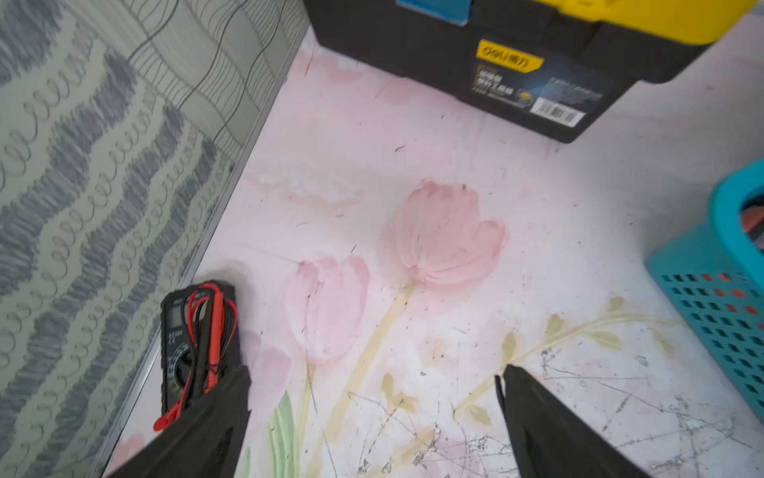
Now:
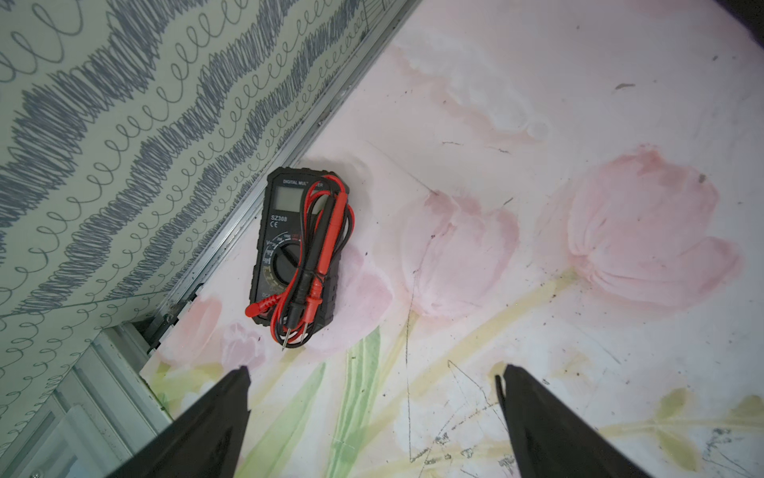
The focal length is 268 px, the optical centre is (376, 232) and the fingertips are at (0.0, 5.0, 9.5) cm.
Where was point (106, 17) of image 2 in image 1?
out of view
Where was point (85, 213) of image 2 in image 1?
out of view
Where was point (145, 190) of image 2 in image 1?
[46, 359]
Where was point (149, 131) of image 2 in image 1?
[41, 308]
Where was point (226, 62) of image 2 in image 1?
[103, 233]
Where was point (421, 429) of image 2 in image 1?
[344, 467]
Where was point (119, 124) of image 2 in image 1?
[9, 313]
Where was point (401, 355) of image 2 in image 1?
[310, 407]
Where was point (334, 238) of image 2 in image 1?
[220, 331]
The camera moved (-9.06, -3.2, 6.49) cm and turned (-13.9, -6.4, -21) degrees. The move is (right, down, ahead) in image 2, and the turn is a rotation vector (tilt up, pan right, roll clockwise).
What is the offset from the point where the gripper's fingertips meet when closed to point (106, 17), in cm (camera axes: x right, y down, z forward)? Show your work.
Same point in image 1: out of view, so can't triangulate
Estimated depth ≈ 13.1 cm
Right of the camera ≈ -13.3 cm
Down from the camera ≈ -9.8 cm
From the fingertips = (right, down, depth) − fingertips = (-13.3, -9.8, 13.1) − (0.0, 5.0, 9.5) = (-13.3, -14.8, 3.6) cm
Between the fingers? no
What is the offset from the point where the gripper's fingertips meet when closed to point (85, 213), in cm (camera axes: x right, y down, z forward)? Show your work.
Same point in image 1: out of view, so can't triangulate
Estimated depth ≈ 18.0 cm
Right of the camera = (x − centre x) × depth / focal length = (85 − 376) × 18.0 / 268 = -19.5 cm
Down from the camera = (y − centre y) × depth / focal length = (213 − 232) × 18.0 / 268 = -1.3 cm
From the fingertips = (right, down, depth) − fingertips = (-19.5, -1.3, 18.0) − (0.0, 5.0, 9.5) = (-19.5, -6.3, 8.5) cm
Between the fingers? no
